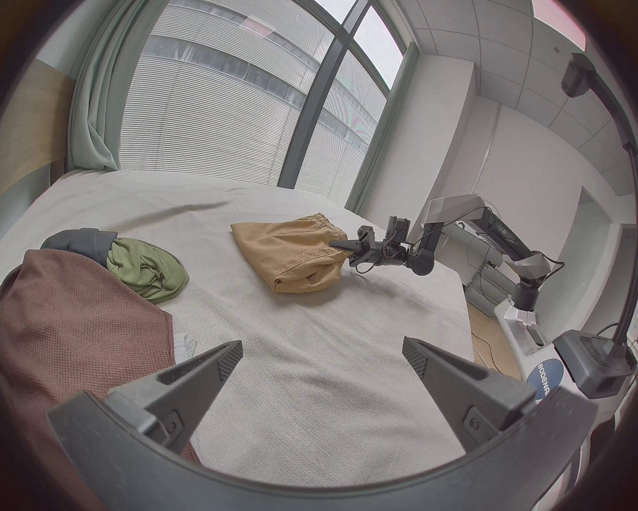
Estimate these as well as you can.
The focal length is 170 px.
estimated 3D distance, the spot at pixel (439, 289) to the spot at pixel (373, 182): 182.6 cm
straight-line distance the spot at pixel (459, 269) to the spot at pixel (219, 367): 295.7 cm
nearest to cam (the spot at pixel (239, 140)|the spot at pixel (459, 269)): the spot at pixel (239, 140)
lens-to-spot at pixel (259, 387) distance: 14.9 cm
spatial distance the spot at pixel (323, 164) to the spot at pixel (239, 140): 87.0 cm
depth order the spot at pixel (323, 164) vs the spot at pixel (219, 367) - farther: the spot at pixel (323, 164)
